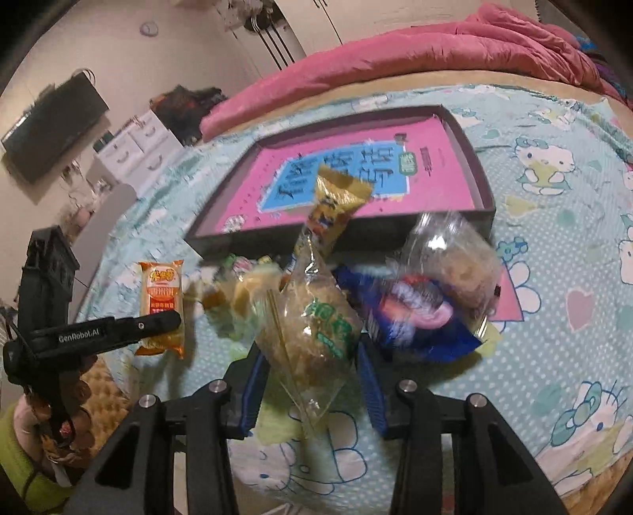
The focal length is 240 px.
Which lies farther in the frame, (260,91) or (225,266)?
(260,91)

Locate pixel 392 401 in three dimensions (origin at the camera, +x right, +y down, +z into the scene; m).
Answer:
(0.026, 0.040, 0.069)

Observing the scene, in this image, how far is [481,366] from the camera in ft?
0.355

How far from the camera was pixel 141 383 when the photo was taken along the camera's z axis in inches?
8.59

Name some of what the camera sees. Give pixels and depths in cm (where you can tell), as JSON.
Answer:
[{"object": "dark shallow box", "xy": [481, 174], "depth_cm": 15.0}, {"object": "pink quilt", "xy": [435, 52]}, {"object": "brownish cake", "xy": [455, 262], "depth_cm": 12.1}, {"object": "blue biscuit packet", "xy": [415, 321], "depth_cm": 10.7}, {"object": "yellow wrapper", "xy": [336, 206], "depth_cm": 14.0}, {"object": "pink book", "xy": [435, 159], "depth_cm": 21.4}]

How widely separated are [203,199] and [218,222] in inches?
4.79

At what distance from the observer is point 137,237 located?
423 millimetres

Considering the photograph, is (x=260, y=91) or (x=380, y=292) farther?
(x=260, y=91)

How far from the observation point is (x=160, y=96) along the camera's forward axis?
125.0 cm

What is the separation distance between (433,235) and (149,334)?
217 millimetres

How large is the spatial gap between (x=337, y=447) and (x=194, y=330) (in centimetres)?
17.0

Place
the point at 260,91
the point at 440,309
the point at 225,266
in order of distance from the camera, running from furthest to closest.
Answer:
the point at 260,91 > the point at 225,266 > the point at 440,309

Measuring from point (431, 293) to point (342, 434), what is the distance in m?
0.100

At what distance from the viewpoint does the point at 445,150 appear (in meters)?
0.216

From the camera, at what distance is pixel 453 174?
0.193 metres

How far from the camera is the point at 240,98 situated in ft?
2.130

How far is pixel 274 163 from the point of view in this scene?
0.335 m

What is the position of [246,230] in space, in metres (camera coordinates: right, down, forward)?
(-0.059, -0.041, 0.204)
